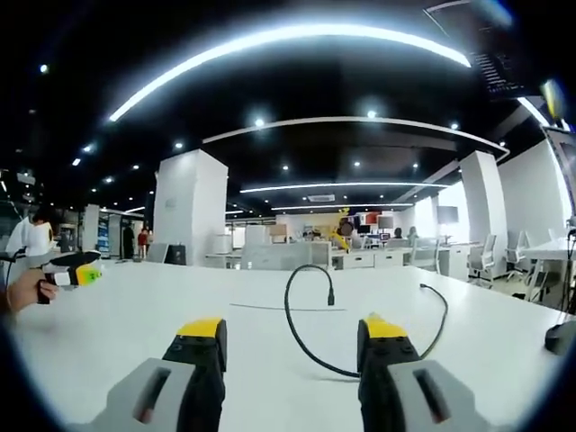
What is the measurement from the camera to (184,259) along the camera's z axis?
8.369 ft

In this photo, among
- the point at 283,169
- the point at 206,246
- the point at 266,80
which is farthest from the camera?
the point at 283,169

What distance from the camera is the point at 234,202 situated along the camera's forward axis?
5.404 m

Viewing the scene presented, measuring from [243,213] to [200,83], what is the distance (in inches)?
155.21

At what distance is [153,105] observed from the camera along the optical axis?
190.7cm

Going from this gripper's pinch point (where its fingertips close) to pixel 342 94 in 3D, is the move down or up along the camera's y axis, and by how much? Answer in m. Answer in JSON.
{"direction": "up", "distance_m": 1.937}

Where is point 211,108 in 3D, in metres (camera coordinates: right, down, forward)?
(-1.207, -1.865, 2.328)

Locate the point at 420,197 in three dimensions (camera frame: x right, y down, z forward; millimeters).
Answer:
(4178, -1013, 5010)

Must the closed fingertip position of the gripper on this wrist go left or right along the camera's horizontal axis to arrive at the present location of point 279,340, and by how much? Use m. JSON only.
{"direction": "left", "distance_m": 0.029}

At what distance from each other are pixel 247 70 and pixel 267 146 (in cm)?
190.3

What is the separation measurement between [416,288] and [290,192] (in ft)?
16.576

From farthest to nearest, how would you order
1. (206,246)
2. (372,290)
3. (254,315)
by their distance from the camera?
1. (206,246)
2. (372,290)
3. (254,315)

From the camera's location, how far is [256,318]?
1.234 ft

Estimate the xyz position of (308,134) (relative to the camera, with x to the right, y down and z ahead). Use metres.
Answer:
(0.329, -1.728, 3.165)

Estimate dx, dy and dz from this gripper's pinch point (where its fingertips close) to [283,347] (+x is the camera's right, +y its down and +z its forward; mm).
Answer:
(-21, 129, 127)

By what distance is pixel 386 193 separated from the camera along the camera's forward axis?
16.641ft

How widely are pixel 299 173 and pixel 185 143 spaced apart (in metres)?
2.950

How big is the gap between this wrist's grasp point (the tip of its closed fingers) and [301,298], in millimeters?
420

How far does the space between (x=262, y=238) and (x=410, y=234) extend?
3995 millimetres

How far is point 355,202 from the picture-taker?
17.124 ft

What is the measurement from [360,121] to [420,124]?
1.026m

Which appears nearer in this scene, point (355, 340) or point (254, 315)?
point (355, 340)

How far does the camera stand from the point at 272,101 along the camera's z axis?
2.317 meters

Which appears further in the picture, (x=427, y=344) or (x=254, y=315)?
(x=254, y=315)

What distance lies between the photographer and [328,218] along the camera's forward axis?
5.146 meters

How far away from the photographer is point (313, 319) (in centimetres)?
36.4

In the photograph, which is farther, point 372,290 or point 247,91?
point 247,91
